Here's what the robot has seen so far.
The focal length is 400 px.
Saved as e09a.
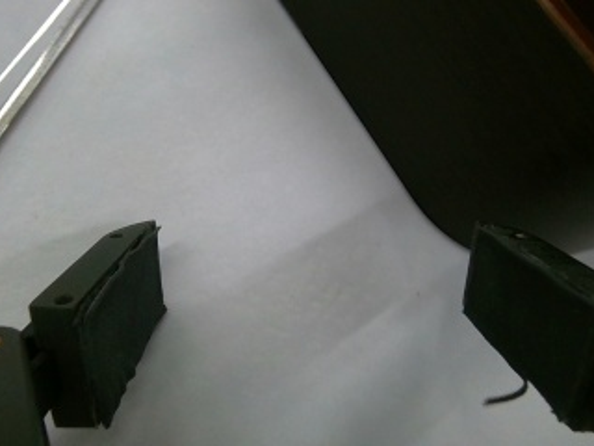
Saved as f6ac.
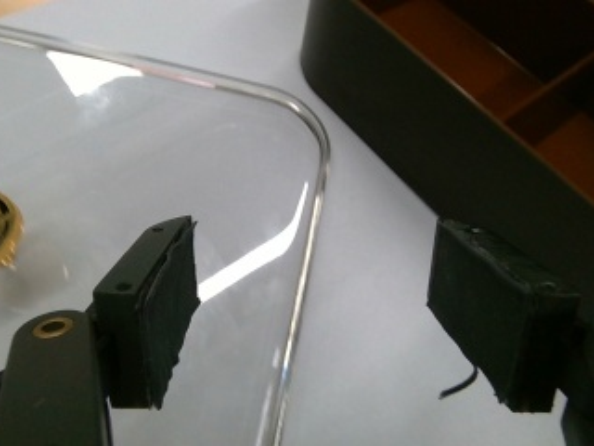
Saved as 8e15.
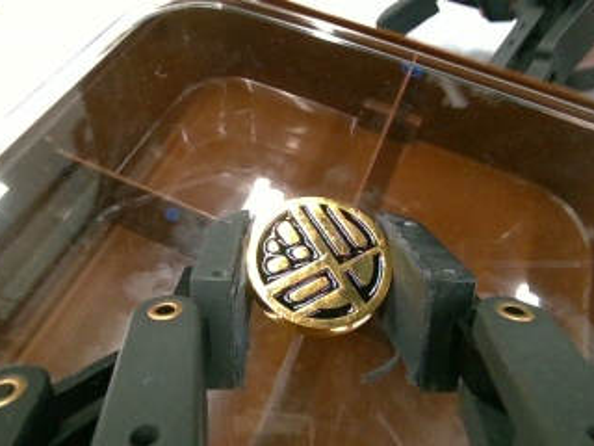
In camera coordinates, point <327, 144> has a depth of 23.5 cm.
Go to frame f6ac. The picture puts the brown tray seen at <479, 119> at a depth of 15.5 cm.
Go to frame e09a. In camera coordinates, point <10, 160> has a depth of 10.3 cm.
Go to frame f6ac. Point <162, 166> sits 19.6 cm from the camera.
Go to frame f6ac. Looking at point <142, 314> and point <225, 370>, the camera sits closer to point <142, 314>.
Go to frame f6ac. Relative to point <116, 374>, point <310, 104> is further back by 15.8 cm.
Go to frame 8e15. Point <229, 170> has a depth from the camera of 22.1 cm.
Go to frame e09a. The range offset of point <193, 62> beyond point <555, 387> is 5.7 cm.
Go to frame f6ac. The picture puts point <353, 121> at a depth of 21.6 cm.
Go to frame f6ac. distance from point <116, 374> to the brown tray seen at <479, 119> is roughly 14.8 cm
